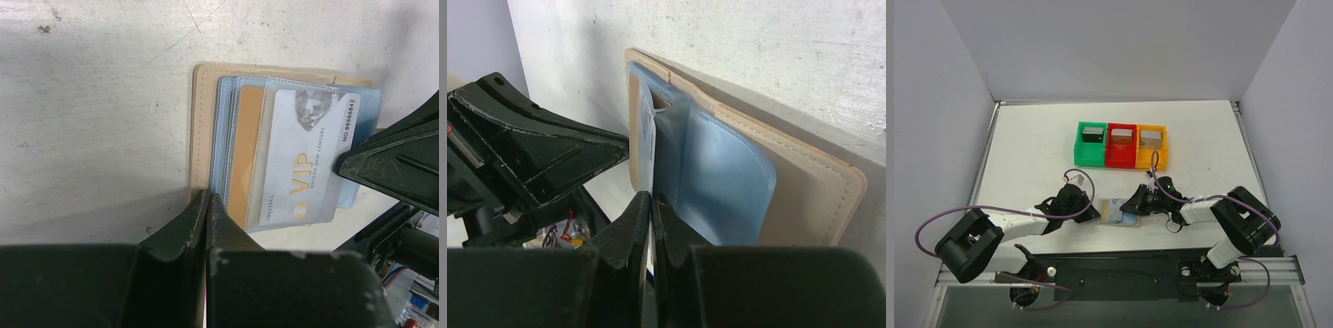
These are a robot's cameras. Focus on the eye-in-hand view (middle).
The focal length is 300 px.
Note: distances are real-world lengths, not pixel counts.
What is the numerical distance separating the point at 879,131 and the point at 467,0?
685mm

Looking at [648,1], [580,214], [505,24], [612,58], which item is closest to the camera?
[648,1]

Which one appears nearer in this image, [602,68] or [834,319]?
[834,319]

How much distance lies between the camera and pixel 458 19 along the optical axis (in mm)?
538

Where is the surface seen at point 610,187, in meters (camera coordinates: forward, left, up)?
(0.313, 0.059, -0.024)

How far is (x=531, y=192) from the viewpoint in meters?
0.218

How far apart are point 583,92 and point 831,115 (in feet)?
0.831

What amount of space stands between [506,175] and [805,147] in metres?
0.196

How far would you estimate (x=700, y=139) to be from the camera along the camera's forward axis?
145 millimetres

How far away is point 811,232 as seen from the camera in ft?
0.380

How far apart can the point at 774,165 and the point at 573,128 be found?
15.4cm

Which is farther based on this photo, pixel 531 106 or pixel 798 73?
pixel 531 106

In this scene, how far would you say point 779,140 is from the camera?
11.3cm

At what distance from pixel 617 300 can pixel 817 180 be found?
8.5 cm

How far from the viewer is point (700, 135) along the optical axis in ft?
0.475

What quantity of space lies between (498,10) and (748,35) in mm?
628

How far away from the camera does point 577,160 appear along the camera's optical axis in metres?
0.222

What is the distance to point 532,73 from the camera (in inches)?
20.07

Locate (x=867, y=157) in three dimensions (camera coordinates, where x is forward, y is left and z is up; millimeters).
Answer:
(92, -61, 2)

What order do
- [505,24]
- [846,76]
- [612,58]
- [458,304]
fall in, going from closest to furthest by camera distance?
[458,304]
[846,76]
[612,58]
[505,24]

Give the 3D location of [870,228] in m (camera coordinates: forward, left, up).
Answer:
(0.097, -0.065, -0.021)

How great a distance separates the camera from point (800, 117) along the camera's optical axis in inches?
4.20

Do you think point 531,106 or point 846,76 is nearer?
point 846,76
